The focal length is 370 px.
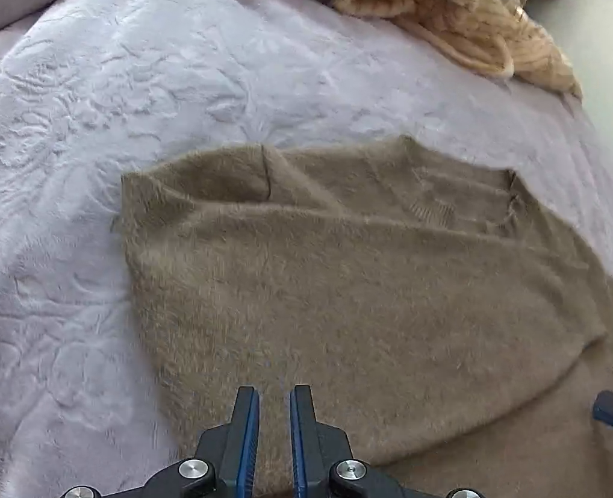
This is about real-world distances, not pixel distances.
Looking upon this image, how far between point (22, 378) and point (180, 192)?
0.12 m

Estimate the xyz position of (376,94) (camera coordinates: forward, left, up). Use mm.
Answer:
(292, -60, 132)

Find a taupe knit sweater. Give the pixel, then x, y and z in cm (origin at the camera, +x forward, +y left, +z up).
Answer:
(364, 300), at (19.3, -3.1, -2.7)

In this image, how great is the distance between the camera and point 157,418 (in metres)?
0.14

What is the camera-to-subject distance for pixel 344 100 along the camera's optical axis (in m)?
0.28

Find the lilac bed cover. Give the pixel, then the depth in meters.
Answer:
[3, 162], 0.155 meters

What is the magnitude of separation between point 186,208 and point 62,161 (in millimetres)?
79

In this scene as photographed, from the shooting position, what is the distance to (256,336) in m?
0.16

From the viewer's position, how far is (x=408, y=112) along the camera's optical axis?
11.55 inches

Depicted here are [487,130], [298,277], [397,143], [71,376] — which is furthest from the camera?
[487,130]

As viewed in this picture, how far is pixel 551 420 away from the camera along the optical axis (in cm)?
20.8

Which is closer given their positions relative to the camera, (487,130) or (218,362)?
(218,362)

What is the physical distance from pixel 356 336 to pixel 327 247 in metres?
0.05

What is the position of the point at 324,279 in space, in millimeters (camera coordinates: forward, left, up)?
(192, -9, -16)

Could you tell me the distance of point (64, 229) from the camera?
0.509 feet

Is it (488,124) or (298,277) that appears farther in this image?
(488,124)

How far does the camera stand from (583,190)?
1.333 ft

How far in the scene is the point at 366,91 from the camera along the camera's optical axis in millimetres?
290

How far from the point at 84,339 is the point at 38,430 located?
4.7cm
